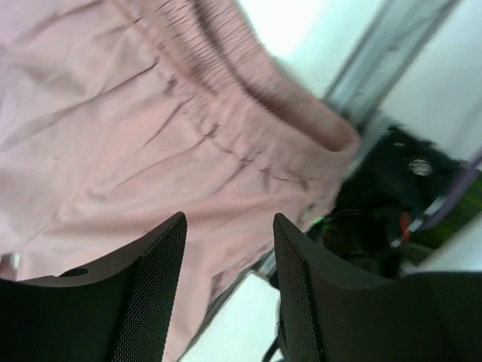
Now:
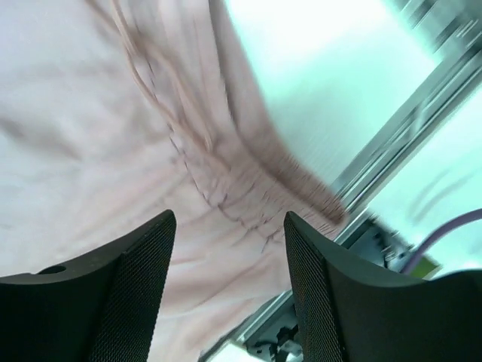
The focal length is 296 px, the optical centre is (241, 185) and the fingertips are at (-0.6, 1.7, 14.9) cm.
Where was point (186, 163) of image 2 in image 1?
[175, 93]
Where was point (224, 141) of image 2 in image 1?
[205, 65]
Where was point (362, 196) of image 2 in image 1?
[375, 103]
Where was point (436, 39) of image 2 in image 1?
out of view
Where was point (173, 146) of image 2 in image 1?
[160, 76]
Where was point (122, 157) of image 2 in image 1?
[120, 91]
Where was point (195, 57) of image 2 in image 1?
out of view
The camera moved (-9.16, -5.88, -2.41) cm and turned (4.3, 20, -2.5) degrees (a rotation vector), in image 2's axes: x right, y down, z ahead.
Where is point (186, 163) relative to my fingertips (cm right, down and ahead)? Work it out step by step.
Same point in image 1: (175, 93)
Lens distortion: small
Corrected for the turn = (175, 93) rotated by (-4.3, -20, 2.5) degrees = (60, 99)
Parallax in x = 60 - 186 = -126 px
Pixels from centre = 60 - 241 = -181 px
Depth = (focal length · move right - pixels from centre · move ahead) / parallax = (296 · (-9.16) - (-181) · (-2.41)) / (-126) = (-2711.36 - 436.21) / (-126) = -3147.57 / (-126) = 25.0 cm
Right of the camera = (x - centre x) · depth / focal length = (186 - 241) · 25.0 / 296 = -4.6 cm
Down from the camera = (y - centre y) · depth / focal length = (163 - 185) · 25.0 / 296 = -1.9 cm
Offset = (right, down, depth) - fingertips = (-4.6, -1.9, 25.0) - (-0.6, 1.7, 14.9) = (-4.0, -3.6, 10.1) cm
Between the fingers? no
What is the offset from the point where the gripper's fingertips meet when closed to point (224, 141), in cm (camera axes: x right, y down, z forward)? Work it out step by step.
Same point in image 1: (205, 65)
Lens distortion: small
Corrected for the turn = (205, 65) rotated by (-4.3, -20, 2.5) degrees = (99, 75)
Parallax in x = 99 - 224 = -125 px
Pixels from centre = 99 - 241 = -142 px
Depth = (focal length · move right - pixels from centre · move ahead) / parallax = (296 · (-9.16) - (-142) · (-2.41)) / (-125) = (-2711.36 - 342.22) / (-125) = -3053.58 / (-125) = 24.4 cm
Right of the camera = (x - centre x) · depth / focal length = (224 - 241) · 24.4 / 296 = -1.4 cm
Down from the camera = (y - centre y) · depth / focal length = (141 - 185) · 24.4 / 296 = -3.6 cm
Offset = (right, down, depth) - fingertips = (-1.4, -3.6, 24.4) - (-0.6, 1.7, 14.9) = (-0.8, -5.3, 9.5) cm
Between the fingers? no
